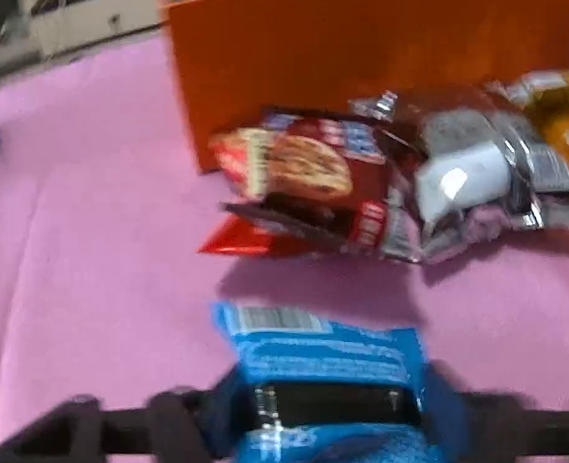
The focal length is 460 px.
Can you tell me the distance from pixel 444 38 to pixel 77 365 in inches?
9.71

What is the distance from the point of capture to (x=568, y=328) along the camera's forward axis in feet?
0.536

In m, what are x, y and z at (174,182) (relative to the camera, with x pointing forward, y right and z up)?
(0.252, -0.061, 0.027)

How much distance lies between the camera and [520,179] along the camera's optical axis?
7.07 inches

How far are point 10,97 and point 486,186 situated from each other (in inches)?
17.04

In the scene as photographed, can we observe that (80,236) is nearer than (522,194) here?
No

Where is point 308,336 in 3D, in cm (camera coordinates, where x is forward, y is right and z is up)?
(12.6, 0.6, -2.9)

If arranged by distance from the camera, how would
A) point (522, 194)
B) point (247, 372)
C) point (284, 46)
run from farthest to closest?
point (284, 46) > point (522, 194) > point (247, 372)

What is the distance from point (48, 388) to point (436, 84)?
0.841ft

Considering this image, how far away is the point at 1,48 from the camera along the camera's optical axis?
136.7cm

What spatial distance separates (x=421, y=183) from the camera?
0.191 m

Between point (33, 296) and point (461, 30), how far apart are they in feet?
0.877

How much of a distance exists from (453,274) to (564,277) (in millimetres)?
54

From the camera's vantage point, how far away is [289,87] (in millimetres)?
235

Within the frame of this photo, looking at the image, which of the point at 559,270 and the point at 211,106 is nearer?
the point at 559,270

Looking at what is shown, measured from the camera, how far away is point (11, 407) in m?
0.161

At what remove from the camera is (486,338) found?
0.166m

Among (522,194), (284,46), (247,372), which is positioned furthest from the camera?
(284,46)

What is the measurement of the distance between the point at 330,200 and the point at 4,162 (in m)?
0.271

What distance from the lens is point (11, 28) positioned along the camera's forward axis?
1.349 m

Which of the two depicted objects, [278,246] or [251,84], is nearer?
[278,246]

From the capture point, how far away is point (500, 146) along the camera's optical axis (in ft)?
0.604

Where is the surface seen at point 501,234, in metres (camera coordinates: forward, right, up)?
(0.203, 0.102, -0.001)
